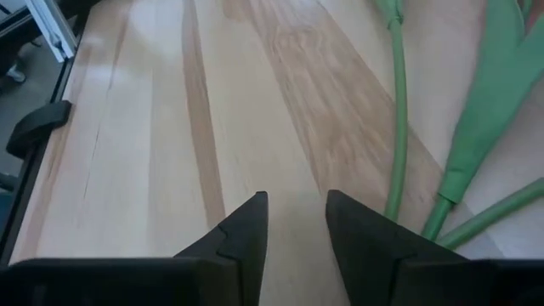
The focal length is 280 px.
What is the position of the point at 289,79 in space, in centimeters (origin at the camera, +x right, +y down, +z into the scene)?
(1.0, -4.6, 17.0)

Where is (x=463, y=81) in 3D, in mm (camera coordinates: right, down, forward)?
(92, -35, 132)

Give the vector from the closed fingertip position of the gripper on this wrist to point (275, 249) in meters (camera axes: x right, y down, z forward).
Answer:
(-0.009, 0.024, 0.015)

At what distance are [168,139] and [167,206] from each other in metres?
0.048

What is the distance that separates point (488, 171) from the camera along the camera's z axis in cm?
11.2

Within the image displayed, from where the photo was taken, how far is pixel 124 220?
0.165 m

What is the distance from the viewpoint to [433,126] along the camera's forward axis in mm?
127

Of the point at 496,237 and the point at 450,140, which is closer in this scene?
the point at 496,237

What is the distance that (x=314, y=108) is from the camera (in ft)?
0.500

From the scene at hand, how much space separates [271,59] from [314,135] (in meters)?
0.070

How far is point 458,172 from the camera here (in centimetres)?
11.0

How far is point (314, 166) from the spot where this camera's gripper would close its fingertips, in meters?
0.032

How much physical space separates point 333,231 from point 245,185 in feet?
0.197

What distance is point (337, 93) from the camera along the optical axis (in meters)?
0.152

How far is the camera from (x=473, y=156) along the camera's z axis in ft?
0.363

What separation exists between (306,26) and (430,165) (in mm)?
123

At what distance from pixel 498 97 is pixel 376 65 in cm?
5.8

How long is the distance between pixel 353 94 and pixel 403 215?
68 mm

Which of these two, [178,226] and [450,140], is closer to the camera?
[450,140]

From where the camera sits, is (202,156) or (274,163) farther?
(202,156)

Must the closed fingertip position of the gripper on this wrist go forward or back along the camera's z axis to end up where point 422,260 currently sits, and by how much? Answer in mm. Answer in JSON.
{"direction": "back", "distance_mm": 52}

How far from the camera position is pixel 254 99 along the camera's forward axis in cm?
17.2

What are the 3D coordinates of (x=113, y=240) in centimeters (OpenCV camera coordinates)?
(-9.4, 5.1, 16.1)

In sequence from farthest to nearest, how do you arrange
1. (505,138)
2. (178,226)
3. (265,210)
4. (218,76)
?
(218,76)
(178,226)
(505,138)
(265,210)

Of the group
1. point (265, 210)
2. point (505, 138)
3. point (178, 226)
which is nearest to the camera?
point (265, 210)

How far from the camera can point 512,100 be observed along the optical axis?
11.3cm

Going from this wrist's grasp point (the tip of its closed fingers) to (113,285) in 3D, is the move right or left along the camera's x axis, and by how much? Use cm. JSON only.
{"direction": "left", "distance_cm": 3.2}
